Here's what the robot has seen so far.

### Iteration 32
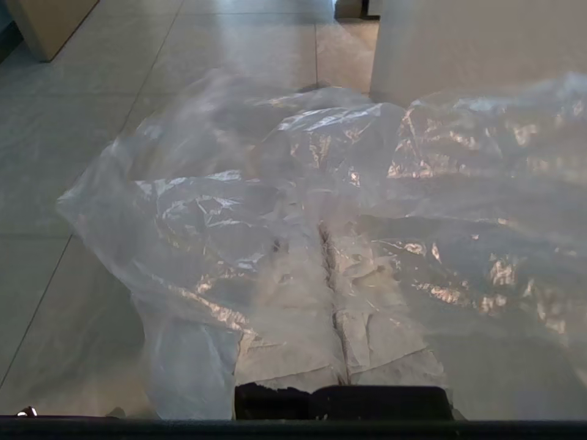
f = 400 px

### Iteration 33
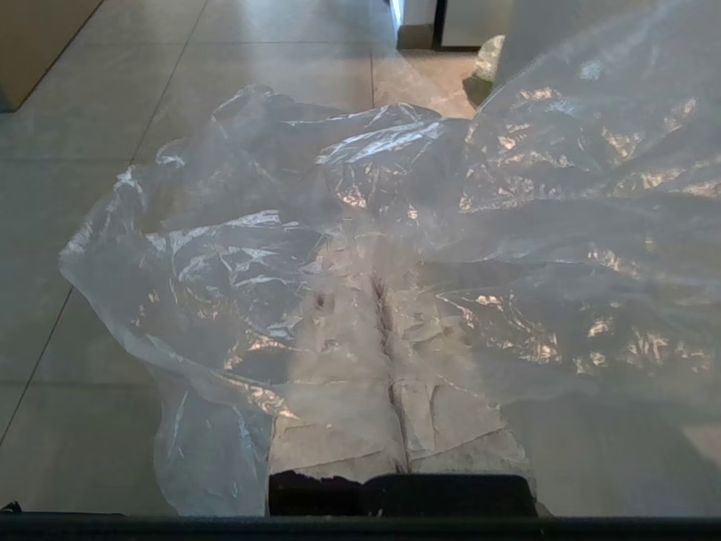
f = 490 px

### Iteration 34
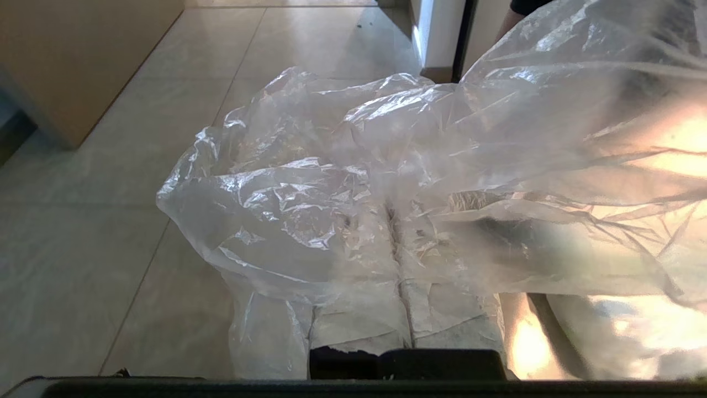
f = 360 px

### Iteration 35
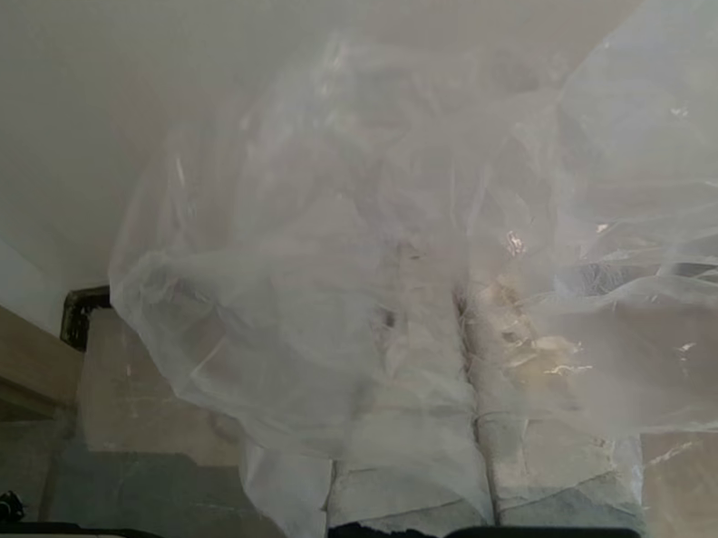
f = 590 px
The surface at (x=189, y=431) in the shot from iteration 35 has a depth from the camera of two feet.
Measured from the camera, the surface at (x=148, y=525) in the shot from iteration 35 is two feet away.
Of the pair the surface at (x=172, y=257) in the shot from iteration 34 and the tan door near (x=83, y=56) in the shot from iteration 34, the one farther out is the tan door near (x=83, y=56) in the shot from iteration 34.
